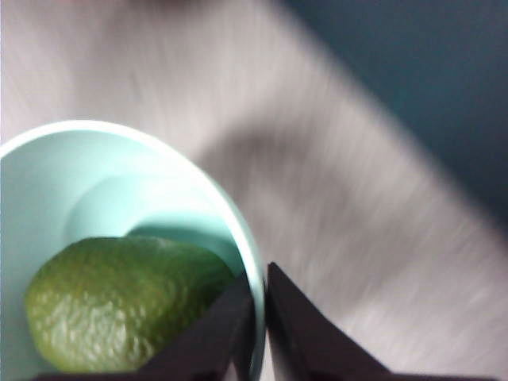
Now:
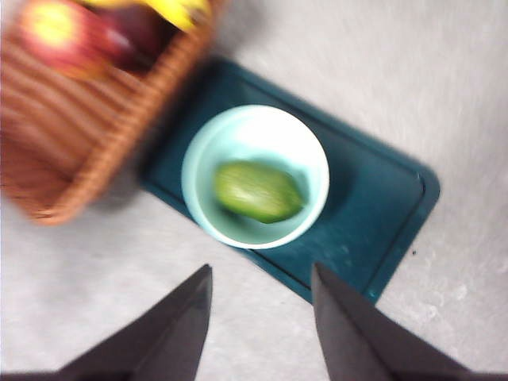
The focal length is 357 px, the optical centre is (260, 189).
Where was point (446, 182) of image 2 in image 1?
out of view
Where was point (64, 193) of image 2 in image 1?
out of view
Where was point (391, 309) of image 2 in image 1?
out of view
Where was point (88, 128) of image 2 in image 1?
out of view
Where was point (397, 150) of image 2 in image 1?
out of view
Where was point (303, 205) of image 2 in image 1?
out of view
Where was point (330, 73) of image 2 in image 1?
out of view
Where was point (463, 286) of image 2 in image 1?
out of view
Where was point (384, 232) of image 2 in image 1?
out of view
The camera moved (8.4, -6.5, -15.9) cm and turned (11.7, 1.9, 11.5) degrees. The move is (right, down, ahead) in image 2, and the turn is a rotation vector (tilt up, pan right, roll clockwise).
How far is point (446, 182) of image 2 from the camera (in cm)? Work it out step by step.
In image 1: out of view, so can't triangulate
Depth ≈ 32.8 cm
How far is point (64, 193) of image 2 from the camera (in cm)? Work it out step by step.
In image 1: out of view, so can't triangulate
Depth ≈ 36.3 cm
